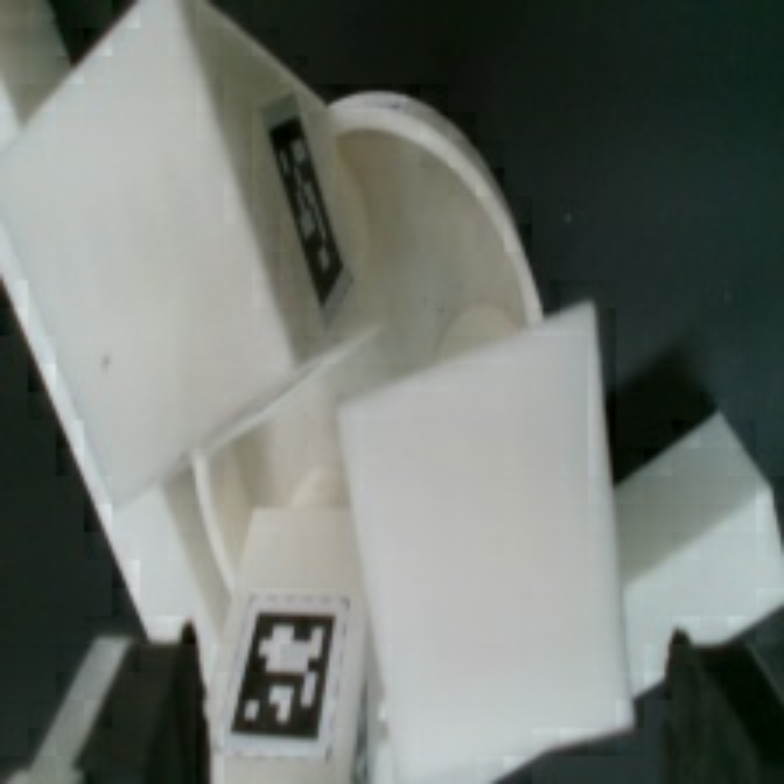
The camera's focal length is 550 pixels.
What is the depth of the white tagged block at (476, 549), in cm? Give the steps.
Real size: about 3.5 cm
Edges: (366, 562), (613, 535)
Size in pixels = sqrt((613 - 366)^2 + (562 - 535)^2) = 248 px
Distance = focal length * real size / size in pixels = 550 * 3.5 / 248 = 7.8 cm
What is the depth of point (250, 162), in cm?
8.9
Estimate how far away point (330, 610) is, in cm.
14.8
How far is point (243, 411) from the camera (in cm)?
8.9
